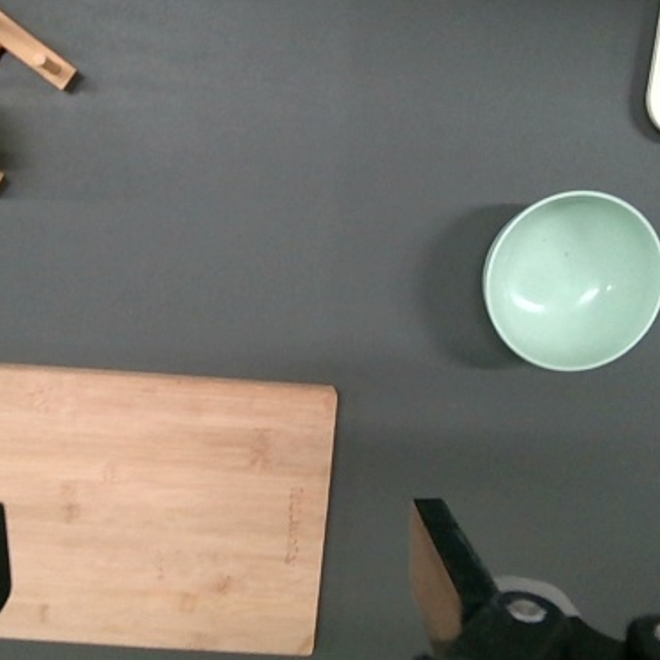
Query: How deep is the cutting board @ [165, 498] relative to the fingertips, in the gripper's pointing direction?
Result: 39.4 cm.
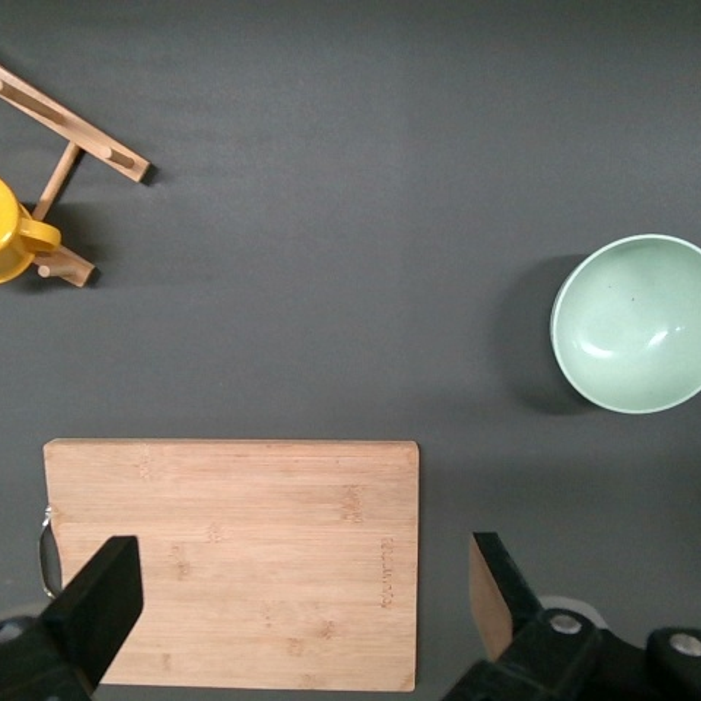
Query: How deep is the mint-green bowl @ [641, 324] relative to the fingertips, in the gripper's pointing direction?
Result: 30.3 cm.
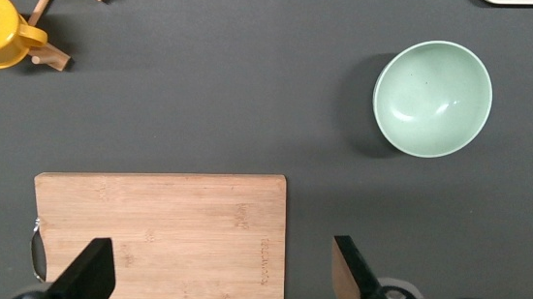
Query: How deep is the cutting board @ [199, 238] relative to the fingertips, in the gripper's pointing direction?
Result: 32.6 cm.
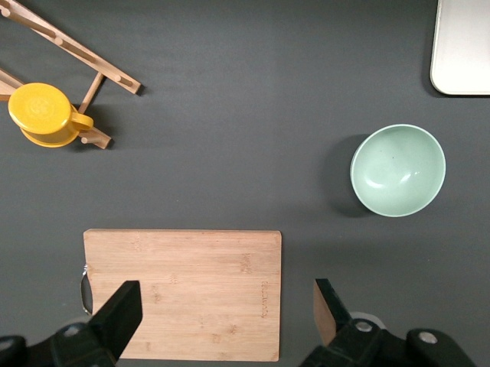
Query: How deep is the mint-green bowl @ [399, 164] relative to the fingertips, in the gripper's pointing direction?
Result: 30.6 cm.
